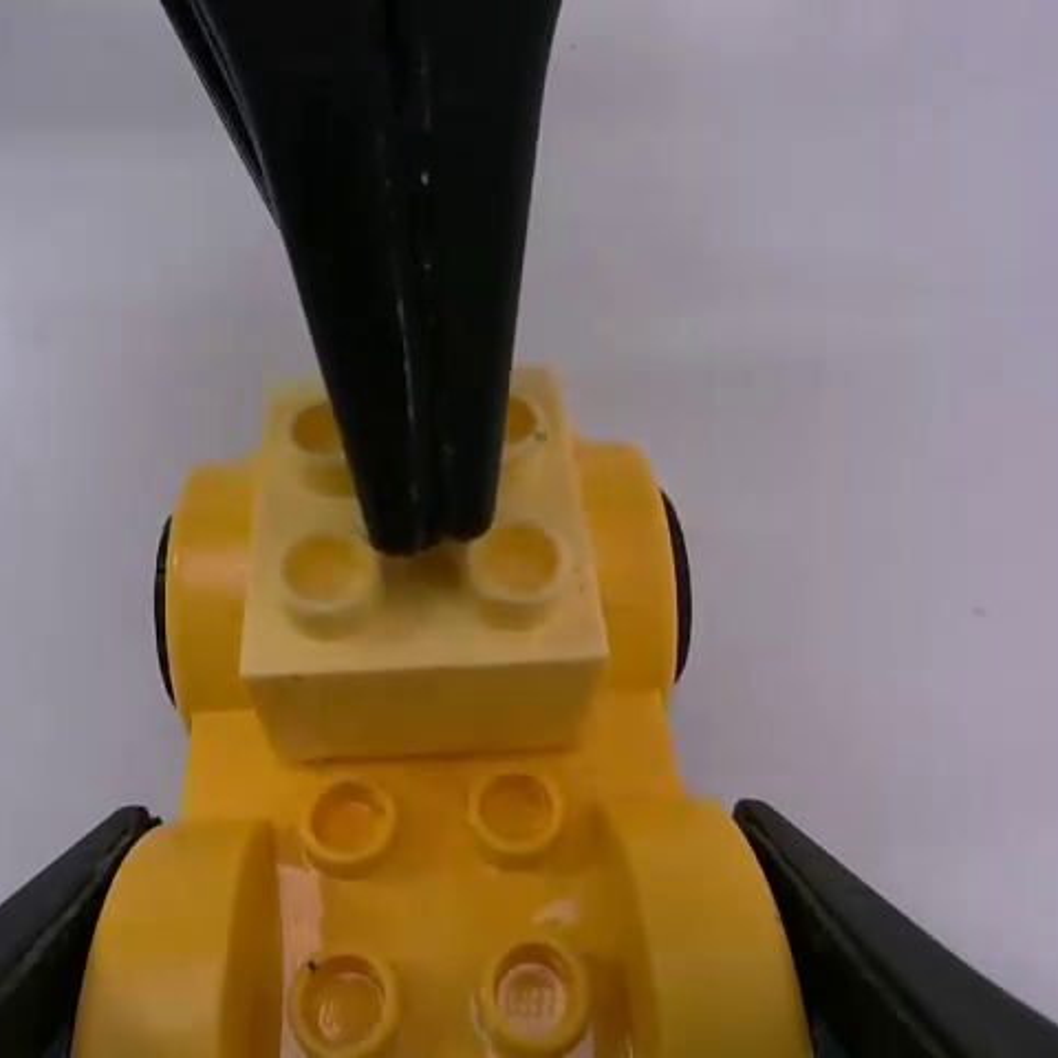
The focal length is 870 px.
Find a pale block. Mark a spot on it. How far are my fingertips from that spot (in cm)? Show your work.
Where the fingertips would meet: at (447, 856), depth ≈ 9.5 cm
Pale block: at (424, 673), depth ≈ 7.7 cm
Ahead = object depth − fingertip depth = 7.7 − 9.5 = -1.8 cm
Right of the fingertips ≈ -0.2 cm
Down from the fingertips ≈ -2.3 cm
Total distance = √(ahead² + right² + down²) = √((-1.8)² + (-0.2)² + (-2.3)²) = 2.9 cm
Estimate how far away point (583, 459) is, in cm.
10.2
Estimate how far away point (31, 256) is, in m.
0.183
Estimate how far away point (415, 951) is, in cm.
7.9
